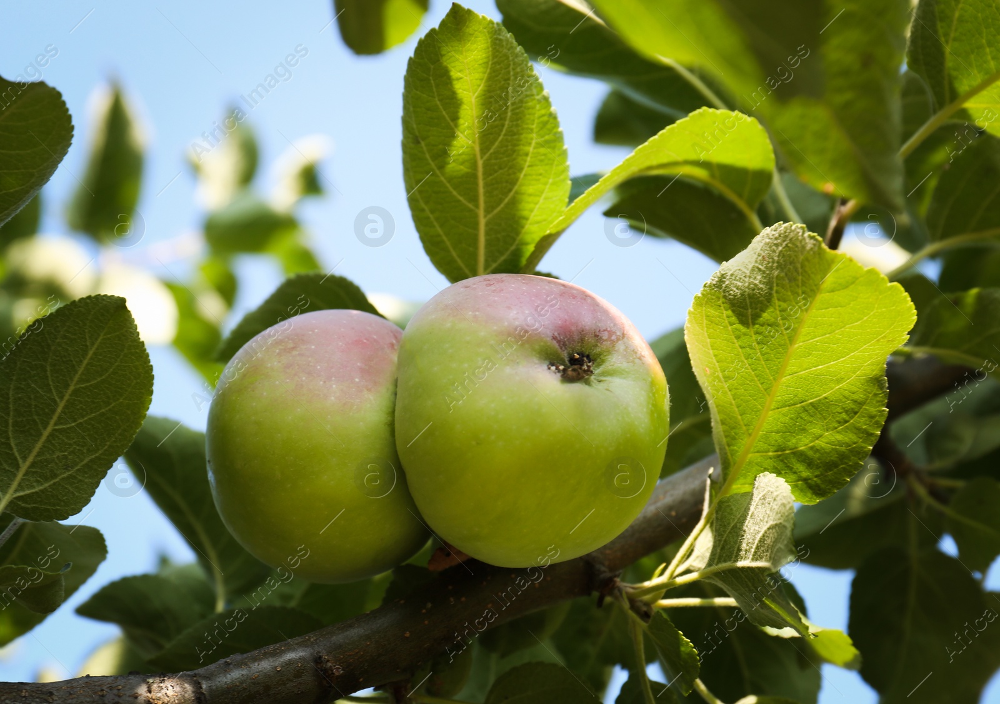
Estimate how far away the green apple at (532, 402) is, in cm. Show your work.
Opposite edges: (530, 275), (530, 566)
Actual size: about 7.2 cm
Apparent size = 566 - 275 = 291 px
Focal length: about 3370 px
Distance = focal length * actual size / apparent size = 3370 * 7.2 / 291 = 83.4 cm
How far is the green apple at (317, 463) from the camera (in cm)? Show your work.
Opposite edges: (327, 309), (327, 584)
Actual size: about 6.8 cm
Apparent size = 584 - 309 = 275 px
Distance = focal length * actual size / apparent size = 3370 * 6.8 / 275 = 83.3 cm
